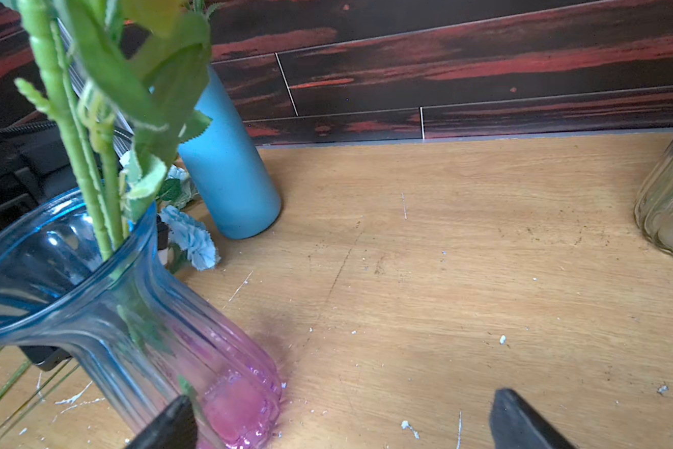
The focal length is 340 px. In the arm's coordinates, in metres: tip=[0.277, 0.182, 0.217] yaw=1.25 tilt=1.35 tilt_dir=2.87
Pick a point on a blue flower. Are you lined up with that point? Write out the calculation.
Blue flower: pixel (186, 232)
Where the gripper would land if lowered vertically: below the picture
Gap right in the picture ≈ -0.202 m
Gap up in the picture ≈ 0.244 m
Picture right, in the arm's axes = (cos(yaw), sin(yaw)) = (cos(1.25), sin(1.25)) = (0.315, 0.949)
Picture up, in the arm's axes = (-sin(yaw), cos(yaw)) = (-0.949, 0.315)
Move = gap right × picture right + gap up × picture up = -0.202 × (0.315, 0.949) + 0.244 × (-0.949, 0.315) = (-0.295, -0.115) m
New position = tip + move = (0.277, 0.182) + (-0.295, -0.115) = (-0.018, 0.067) m
Length of the move = √((-0.295)² + (-0.115)²) = 0.317 m
Lined up (within 0.02 m)? 0.317 ≥ 0.02, so no
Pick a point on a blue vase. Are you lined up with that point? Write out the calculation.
Blue vase: pixel (224, 163)
Where the gripper would land if lowered vertically: below the picture
Gap right in the picture ≈ -0.168 m
Gap up in the picture ≈ 0.327 m
Picture right, in the arm's axes = (cos(yaw), sin(yaw)) = (cos(1.25), sin(1.25)) = (0.315, 0.949)
Picture up, in the arm's axes = (-sin(yaw), cos(yaw)) = (-0.949, 0.315)
Move = gap right × picture right + gap up × picture up = -0.168 × (0.315, 0.949) + 0.327 × (-0.949, 0.315) = (-0.363, -0.056) m
New position = tip + move = (0.277, 0.182) + (-0.363, -0.056) = (-0.086, 0.126) m
Length of the move = √((-0.363)² + (-0.056)²) = 0.367 m
Lined up (within 0.02 m)? 0.367 ≥ 0.02, so no
